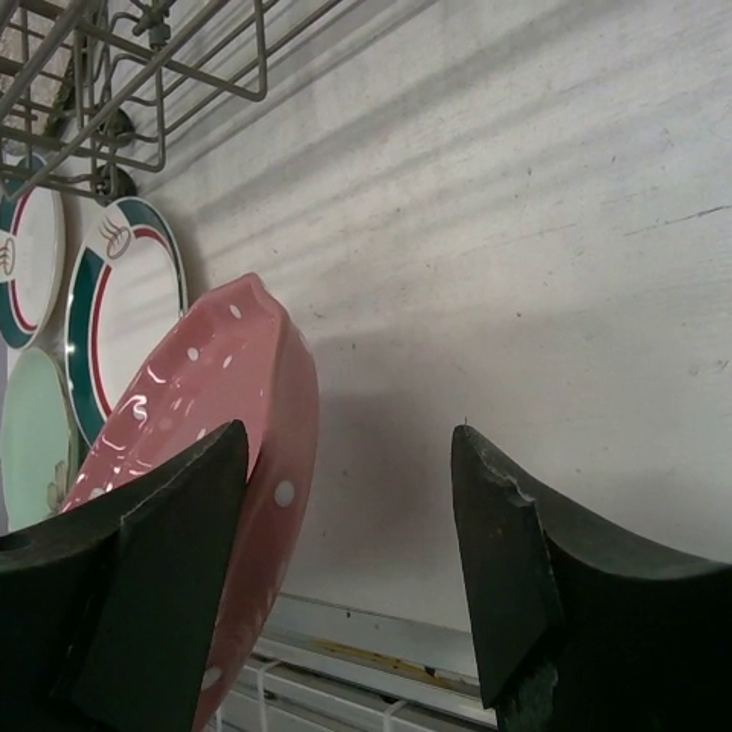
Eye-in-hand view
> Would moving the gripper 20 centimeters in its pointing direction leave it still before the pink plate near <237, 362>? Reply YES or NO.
NO
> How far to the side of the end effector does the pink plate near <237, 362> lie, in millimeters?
49 millimeters to the left
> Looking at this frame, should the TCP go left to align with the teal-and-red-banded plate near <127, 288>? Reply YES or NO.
YES
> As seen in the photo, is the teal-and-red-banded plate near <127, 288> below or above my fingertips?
above
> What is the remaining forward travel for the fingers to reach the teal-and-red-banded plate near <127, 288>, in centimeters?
27.3 centimeters
